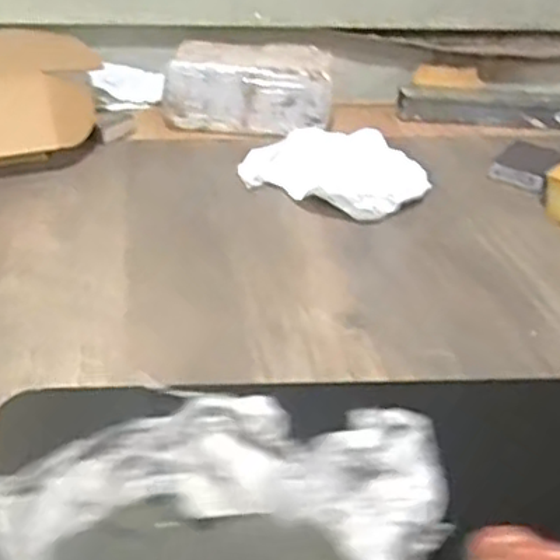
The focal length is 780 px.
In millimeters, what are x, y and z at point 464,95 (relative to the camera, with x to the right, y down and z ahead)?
(280, -281, 1207)

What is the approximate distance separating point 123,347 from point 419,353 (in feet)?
0.861

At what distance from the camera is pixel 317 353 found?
69.3 centimetres

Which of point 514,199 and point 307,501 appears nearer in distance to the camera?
point 307,501

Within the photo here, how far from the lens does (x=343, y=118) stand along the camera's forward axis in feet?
3.974

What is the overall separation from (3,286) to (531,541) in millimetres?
583

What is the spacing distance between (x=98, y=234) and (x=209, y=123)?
328 millimetres

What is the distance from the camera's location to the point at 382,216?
0.897 metres

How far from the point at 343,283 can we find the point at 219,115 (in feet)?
1.398

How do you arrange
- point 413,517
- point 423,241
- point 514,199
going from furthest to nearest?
point 514,199 → point 423,241 → point 413,517

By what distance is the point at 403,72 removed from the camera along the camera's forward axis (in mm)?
1258

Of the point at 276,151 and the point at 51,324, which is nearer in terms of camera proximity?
the point at 51,324

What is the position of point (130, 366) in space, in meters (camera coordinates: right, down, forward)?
(-0.128, 0.074, 0.666)

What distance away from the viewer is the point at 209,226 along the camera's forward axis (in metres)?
0.877

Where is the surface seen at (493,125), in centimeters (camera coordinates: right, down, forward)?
(31.6, -23.0, 118.0)

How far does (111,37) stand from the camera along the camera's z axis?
3.889ft

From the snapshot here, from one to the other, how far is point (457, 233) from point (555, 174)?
15.3 centimetres

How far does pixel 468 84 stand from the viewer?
1243mm

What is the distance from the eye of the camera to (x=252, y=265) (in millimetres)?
806

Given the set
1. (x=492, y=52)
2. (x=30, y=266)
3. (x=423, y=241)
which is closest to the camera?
(x=30, y=266)

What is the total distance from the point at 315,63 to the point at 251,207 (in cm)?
30.2

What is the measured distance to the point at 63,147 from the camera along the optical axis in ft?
3.117

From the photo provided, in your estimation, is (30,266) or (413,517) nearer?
(413,517)
